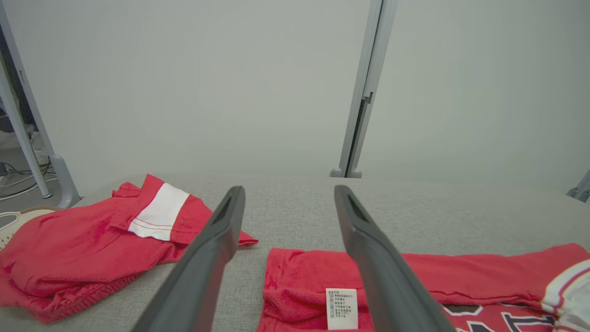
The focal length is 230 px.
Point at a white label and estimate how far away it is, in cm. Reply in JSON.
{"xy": [341, 296], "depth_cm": 19.0}
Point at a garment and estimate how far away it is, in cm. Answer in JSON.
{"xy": [74, 255], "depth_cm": 20.5}
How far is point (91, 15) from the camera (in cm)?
55.0
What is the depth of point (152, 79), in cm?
63.5
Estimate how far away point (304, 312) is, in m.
0.19
